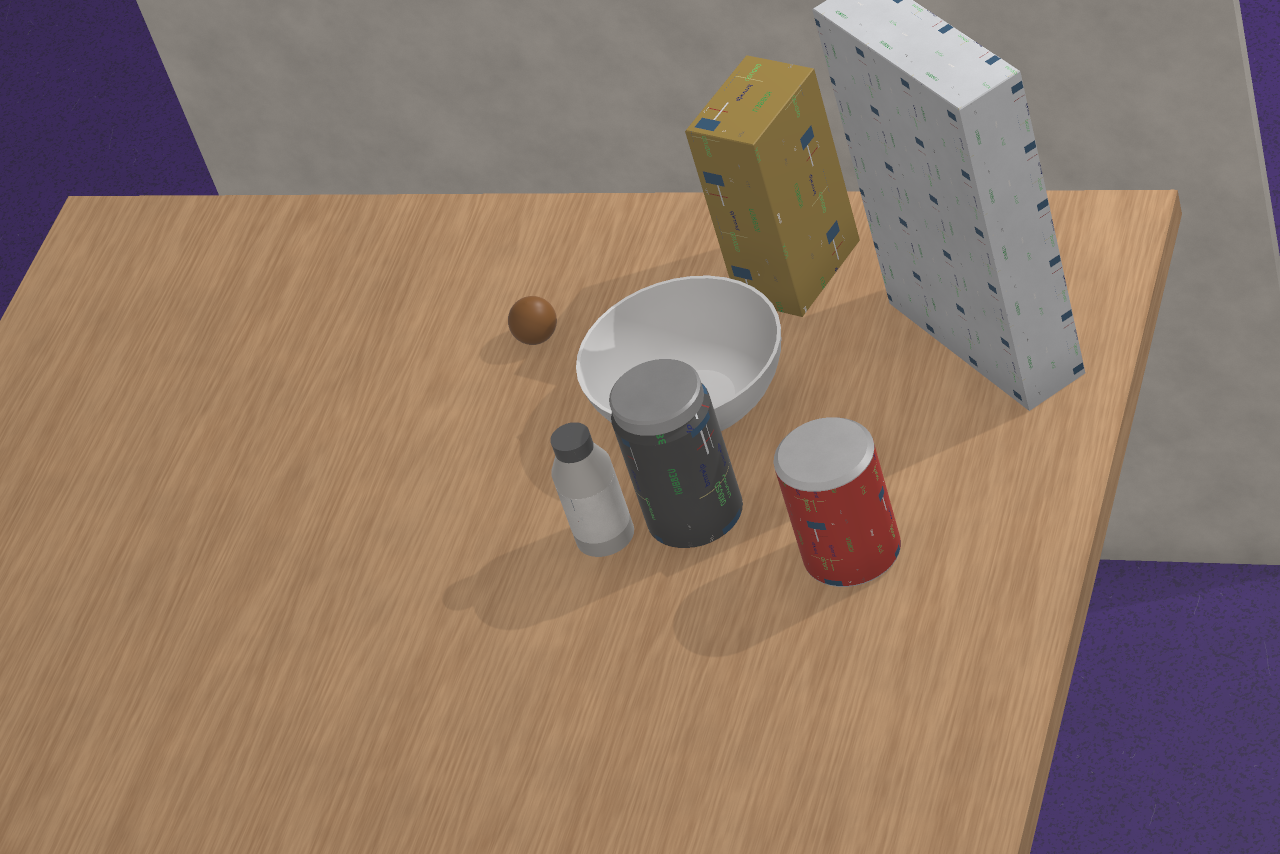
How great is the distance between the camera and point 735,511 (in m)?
2.65

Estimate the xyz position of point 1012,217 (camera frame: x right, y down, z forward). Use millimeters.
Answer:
(270, -152, 2559)

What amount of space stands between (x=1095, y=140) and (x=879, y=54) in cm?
61.9

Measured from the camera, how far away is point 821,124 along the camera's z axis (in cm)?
277.0

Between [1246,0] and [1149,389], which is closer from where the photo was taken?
[1149,389]

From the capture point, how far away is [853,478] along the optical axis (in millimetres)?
2516

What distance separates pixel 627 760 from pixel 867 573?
0.23 meters

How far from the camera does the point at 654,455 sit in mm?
2584

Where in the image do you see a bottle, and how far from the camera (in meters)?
[589,492], 2.628 meters

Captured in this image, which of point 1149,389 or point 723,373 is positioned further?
point 1149,389

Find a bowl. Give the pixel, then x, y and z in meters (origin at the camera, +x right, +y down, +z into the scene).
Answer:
[689,332], at (0.039, -0.075, 2.803)

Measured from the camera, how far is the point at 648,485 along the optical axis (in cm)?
261.3

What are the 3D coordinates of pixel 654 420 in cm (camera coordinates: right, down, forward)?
(1.1, -0.5, 256.6)

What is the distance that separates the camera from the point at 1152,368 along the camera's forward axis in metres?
3.30

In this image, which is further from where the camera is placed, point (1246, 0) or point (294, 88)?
point (1246, 0)

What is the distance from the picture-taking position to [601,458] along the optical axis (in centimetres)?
262.9

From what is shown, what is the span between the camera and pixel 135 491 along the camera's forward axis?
2.86m

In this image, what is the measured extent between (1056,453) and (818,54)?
0.62 m

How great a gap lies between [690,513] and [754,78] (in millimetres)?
362
